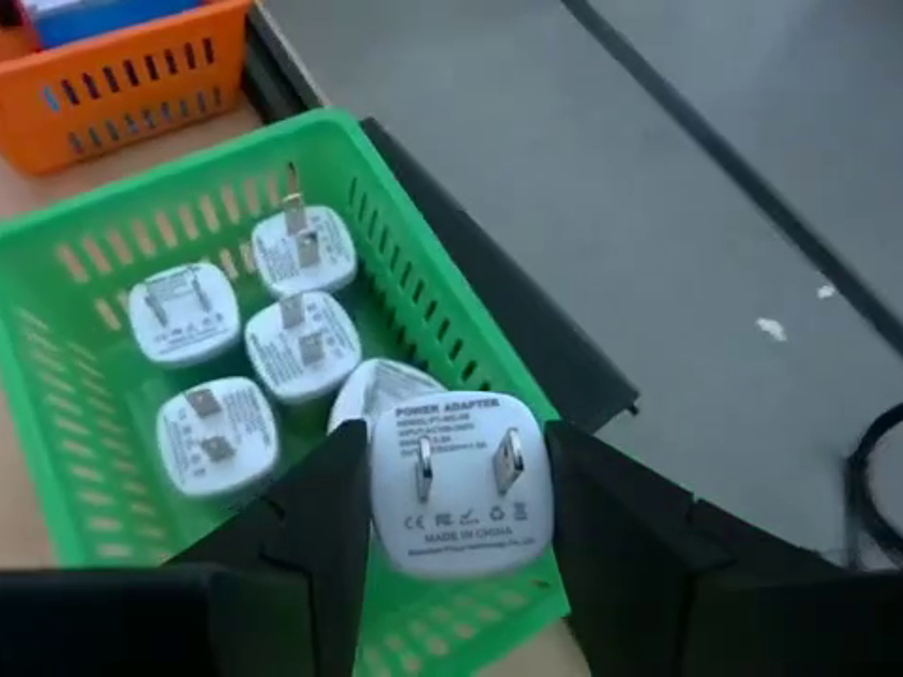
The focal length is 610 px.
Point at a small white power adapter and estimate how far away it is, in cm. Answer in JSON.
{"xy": [458, 452], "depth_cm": 9.4}
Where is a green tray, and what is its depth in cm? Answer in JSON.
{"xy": [51, 264], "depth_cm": 17.0}
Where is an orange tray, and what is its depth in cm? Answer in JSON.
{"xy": [57, 104], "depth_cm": 21.0}
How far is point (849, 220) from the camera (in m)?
1.352
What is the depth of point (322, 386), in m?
0.168
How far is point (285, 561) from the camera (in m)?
0.060
